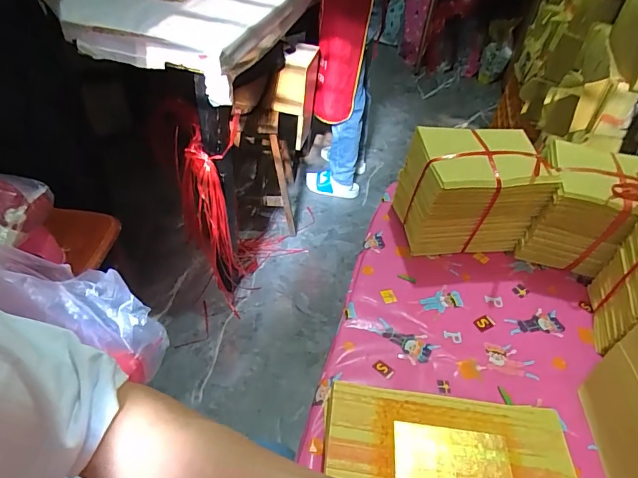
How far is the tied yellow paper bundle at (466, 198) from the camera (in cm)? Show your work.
Edge pixels: (397, 182), (560, 182)
Physical size ≈ 23.5 cm
Apparent size = 560 − 397 = 163 px
Focal length ≈ 440 px
Depth = focal length × physical size / apparent size = 440 × 23.5 / 163 = 63.4 cm
